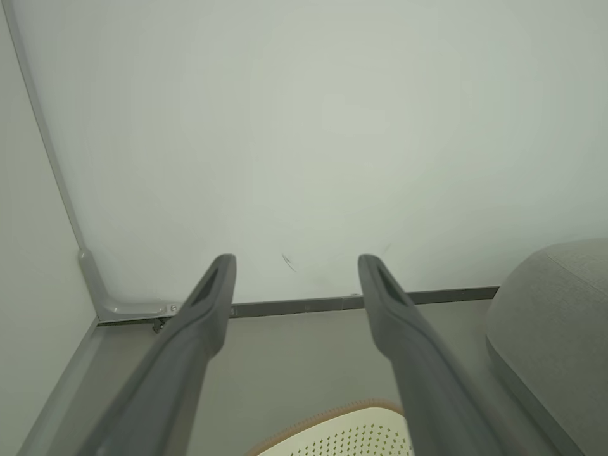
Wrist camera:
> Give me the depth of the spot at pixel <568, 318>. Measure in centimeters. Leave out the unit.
47.6
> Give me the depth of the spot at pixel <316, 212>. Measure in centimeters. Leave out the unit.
75.8
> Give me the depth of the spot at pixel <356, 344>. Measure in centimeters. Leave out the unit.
77.5
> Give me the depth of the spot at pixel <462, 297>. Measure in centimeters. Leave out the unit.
92.9
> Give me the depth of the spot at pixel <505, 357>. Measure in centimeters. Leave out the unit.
59.8
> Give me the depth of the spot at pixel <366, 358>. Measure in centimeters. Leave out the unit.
73.5
